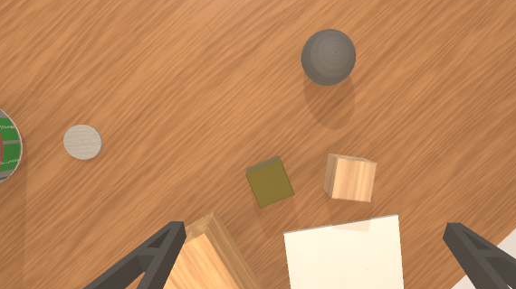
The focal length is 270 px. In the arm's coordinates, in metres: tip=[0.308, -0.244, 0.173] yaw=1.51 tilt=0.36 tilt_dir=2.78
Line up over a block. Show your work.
Block: at (269, 181)
Going straight down, the gripper lands at: (291, 183)
Gap right in the image ≈ -0.016 m
Gap up in the image ≈ 0.007 m
Image right, in the arm's axes = (cos(yaw), sin(yaw)) = (cos(1.51), sin(1.51)) = (0.061, 0.998)
Image up, in the arm's axes = (-sin(yaw), cos(yaw)) = (-0.998, 0.061)
Move = gap right × image right + gap up × image up = -0.016 × (0.061, 0.998) + 0.007 × (-0.998, 0.061) = (-0.008, -0.016) m
Target = tip + move = (0.308, -0.244) + (-0.008, -0.016) = (0.300, -0.260) m
Length of the move = √((-0.008)² + (-0.016)²) = 0.018 m
Lined up before moving (within 0.02 m)? 0.018 < 0.02, so yes
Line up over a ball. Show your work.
Ball: at (328, 57)
Going straight down, the gripper lands at: (291, 183)
Gap right in the image ≈ 0.015 m
Gap up in the image ≈ 0.078 m
Image right, in the arm's axes = (cos(yaw), sin(yaw)) = (cos(1.51), sin(1.51)) = (0.061, 0.998)
Image up, in the arm's axes = (-sin(yaw), cos(yaw)) = (-0.998, 0.061)
Move = gap right × image right + gap up × image up = 0.015 × (0.061, 0.998) + 0.078 × (-0.998, 0.061) = (-0.077, 0.020) m
Target = tip + move = (0.308, -0.244) + (-0.077, 0.020) = (0.231, -0.224) m
Length of the move = √((-0.077)² + 0.020²) = 0.080 m
Lined up before moving (within 0.02 m)? 0.080 ≥ 0.02, so no
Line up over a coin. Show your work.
Coin: at (82, 142)
Going straight down, the gripper lands at: (291, 183)
Gap right in the image ≈ -0.130 m
Gap up in the image ≈ 0.029 m
Image right, in the arm's axes = (cos(yaw), sin(yaw)) = (cos(1.51), sin(1.51)) = (0.061, 0.998)
Image up, in the arm's axes = (-sin(yaw), cos(yaw)) = (-0.998, 0.061)
Move = gap right × image right + gap up × image up = -0.130 × (0.061, 0.998) + 0.029 × (-0.998, 0.061) = (-0.037, -0.128) m
Target = tip + move = (0.308, -0.244) + (-0.037, -0.128) = (0.271, -0.372) m
Length of the move = √((-0.037)² + (-0.128)²) = 0.133 m
Lined up before moving (within 0.02 m)? 0.133 ≥ 0.02, so no
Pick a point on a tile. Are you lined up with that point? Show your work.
Tile: at (346, 276)
Going straight down, the gripper lands at: (291, 183)
Gap right in the image ≈ 0.039 m
Gap up in the image ≈ -0.068 m
Image right, in the arm's axes = (cos(yaw), sin(yaw)) = (cos(1.51), sin(1.51)) = (0.061, 0.998)
Image up, in the arm's axes = (-sin(yaw), cos(yaw)) = (-0.998, 0.061)
Move = gap right × image right + gap up × image up = 0.039 × (0.061, 0.998) + (-0.068) × (-0.998, 0.061) = (0.070, 0.035) m
Target = tip + move = (0.308, -0.244) + (0.070, 0.035) = (0.378, -0.209) m
Length of the move = √(0.070² + 0.035²) = 0.078 m
Lined up (within 0.02 m)? 0.078 ≥ 0.02, so no
